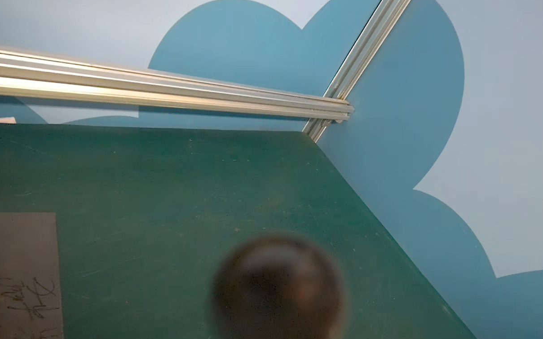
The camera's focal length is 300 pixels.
Which would the camera see as farther away: point [42, 129] or point [418, 28]?

point [418, 28]

Which is the far one, point [8, 88] or point [356, 1]?

point [356, 1]

Checking: how far is point [72, 306] from my camera right now?

24.3 cm

How far from the camera would you say point [356, 142] is?

67.2 cm

Can you tell how far point [99, 325] is from the camera?

24.2 cm

